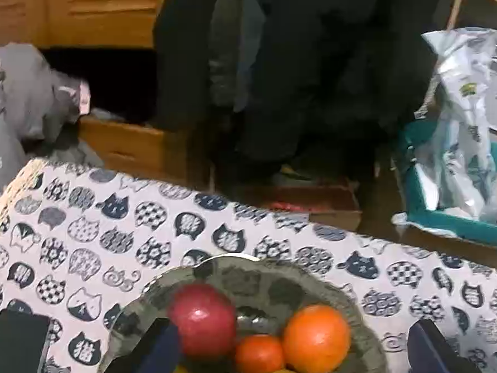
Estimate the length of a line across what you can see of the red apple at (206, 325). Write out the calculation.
Actual span: about 6.7 cm
Opposite edges: (190, 283), (219, 357)
Span in pixels = sqrt((219 - 190)^2 + (357 - 283)^2) = 79 px
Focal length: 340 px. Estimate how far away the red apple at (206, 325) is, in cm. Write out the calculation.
Distance = focal length * actual span / span in pixels = 340 * 6.7 / 79 = 28.8 cm
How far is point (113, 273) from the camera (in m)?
0.342
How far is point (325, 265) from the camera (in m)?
0.376
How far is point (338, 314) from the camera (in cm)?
28.9
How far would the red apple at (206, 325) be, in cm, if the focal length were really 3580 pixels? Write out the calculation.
Distance = focal length * actual span / span in pixels = 3580 * 6.7 / 79 = 303.6 cm
